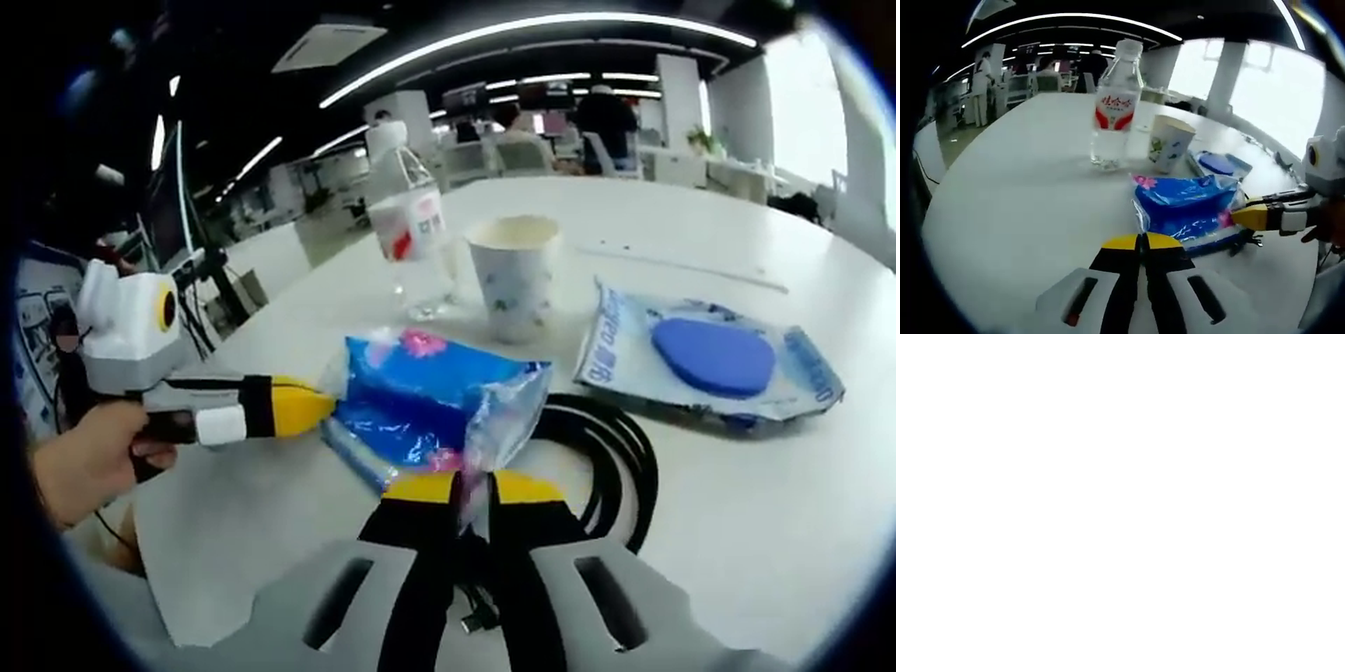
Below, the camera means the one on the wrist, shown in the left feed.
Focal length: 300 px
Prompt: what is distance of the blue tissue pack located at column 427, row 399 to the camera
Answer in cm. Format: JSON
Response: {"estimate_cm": 15.4}

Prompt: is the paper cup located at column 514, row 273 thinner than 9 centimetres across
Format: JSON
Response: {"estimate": true}

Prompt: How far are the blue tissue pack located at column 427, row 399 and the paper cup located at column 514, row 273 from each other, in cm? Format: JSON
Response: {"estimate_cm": 9.0}

